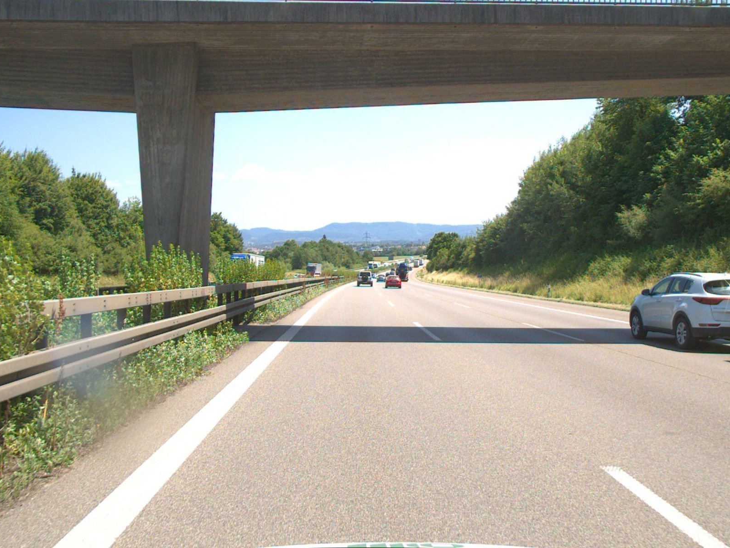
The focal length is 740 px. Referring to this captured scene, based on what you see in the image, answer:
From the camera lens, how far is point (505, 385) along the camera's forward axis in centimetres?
1040

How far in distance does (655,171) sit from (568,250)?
15.7 m

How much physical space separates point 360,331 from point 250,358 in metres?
6.65

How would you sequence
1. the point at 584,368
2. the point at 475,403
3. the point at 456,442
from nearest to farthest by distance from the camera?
the point at 456,442
the point at 475,403
the point at 584,368

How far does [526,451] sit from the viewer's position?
6531 millimetres

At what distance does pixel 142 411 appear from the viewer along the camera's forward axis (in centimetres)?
779

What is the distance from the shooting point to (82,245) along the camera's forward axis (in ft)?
232

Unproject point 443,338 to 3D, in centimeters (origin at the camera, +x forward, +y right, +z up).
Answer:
(1807, 193, -151)

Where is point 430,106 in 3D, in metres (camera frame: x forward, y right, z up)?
(20.34, 1.81, 4.42)

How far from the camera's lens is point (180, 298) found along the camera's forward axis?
42.1ft

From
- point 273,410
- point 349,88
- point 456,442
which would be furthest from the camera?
point 349,88

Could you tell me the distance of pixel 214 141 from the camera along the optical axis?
20191mm

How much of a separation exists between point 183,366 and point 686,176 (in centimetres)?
4361

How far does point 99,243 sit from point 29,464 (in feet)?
252

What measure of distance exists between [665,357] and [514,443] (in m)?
8.84

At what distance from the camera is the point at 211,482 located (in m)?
5.46

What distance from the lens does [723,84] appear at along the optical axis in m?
20.2

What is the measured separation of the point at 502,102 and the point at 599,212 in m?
47.5

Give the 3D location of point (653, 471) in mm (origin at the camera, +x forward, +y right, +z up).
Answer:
(5921, 2318, -1506)

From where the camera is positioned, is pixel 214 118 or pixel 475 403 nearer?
pixel 475 403

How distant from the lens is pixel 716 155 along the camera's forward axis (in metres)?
43.5

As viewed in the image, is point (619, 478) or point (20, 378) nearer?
point (619, 478)

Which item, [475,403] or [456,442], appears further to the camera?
[475,403]
